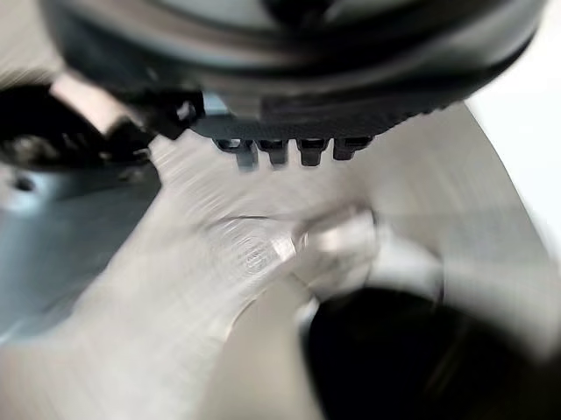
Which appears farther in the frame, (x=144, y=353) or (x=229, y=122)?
(x=144, y=353)

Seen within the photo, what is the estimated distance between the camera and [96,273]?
159 mm

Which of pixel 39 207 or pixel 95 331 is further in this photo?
pixel 95 331

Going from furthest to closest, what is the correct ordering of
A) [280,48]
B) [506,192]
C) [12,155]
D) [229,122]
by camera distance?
[506,192], [12,155], [229,122], [280,48]

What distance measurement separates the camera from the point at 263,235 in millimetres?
591

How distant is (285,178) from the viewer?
0.573 metres

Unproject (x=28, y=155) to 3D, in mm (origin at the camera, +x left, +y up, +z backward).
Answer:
(100, 23, -103)

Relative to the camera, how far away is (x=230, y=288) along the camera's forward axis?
60.7 cm

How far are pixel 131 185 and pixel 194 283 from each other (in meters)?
0.512

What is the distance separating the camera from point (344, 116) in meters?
0.064

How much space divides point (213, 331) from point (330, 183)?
1.416ft

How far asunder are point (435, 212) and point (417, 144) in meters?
0.151

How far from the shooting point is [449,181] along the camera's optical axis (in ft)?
1.884

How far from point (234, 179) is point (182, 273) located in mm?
243

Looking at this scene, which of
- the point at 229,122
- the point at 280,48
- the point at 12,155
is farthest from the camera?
the point at 12,155

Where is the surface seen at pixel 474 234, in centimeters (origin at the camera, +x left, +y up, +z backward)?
(-42.0, -4.7, -58.8)

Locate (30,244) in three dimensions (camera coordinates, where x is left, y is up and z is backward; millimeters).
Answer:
(111, -13, -115)

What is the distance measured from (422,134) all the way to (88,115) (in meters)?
0.599

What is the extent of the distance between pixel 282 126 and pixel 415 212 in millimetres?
584

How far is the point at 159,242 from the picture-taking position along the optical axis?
590mm

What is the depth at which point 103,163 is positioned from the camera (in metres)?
0.121

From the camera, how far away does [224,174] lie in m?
0.571

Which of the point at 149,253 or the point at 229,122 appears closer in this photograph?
the point at 229,122
